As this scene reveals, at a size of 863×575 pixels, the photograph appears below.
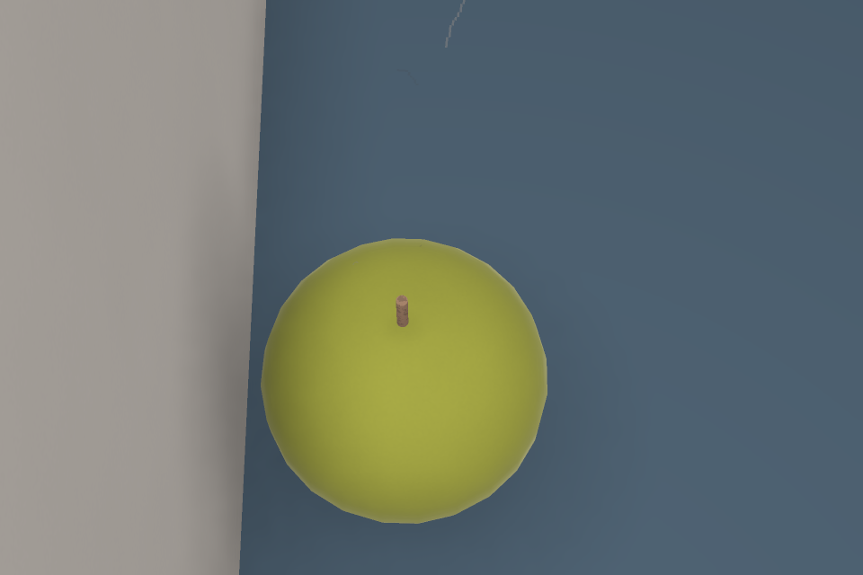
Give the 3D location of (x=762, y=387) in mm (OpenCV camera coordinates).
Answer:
(90, 27, 294)

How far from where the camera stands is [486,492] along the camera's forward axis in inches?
9.72

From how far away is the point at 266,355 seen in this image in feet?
0.819

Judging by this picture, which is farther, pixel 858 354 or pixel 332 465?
pixel 858 354

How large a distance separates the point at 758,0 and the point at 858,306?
4.54 inches

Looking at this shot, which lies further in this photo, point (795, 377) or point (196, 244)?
point (795, 377)

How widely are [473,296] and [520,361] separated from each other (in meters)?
0.018

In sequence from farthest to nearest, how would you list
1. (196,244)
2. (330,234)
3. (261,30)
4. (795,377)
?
(261,30) > (330,234) > (795,377) > (196,244)

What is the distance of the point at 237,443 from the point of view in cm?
27.3

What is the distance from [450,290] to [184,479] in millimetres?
70

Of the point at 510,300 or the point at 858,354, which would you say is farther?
the point at 858,354

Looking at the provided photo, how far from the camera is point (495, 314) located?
240 millimetres

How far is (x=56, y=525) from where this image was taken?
0.133 metres

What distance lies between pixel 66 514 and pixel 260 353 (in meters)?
0.162

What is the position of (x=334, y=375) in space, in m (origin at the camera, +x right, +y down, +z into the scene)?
(-0.021, 0.019, 0.231)

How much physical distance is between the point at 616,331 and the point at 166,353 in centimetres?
14.5

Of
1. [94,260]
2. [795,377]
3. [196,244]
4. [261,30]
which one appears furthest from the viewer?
[261,30]

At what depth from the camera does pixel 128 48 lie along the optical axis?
0.174 metres

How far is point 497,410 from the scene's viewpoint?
0.234 m

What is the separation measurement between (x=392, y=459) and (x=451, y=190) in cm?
11.6

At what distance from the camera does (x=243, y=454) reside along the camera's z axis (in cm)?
28.1

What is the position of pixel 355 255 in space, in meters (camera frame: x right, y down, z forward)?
(-0.018, -0.007, 0.249)

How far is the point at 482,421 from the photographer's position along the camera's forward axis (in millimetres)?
232
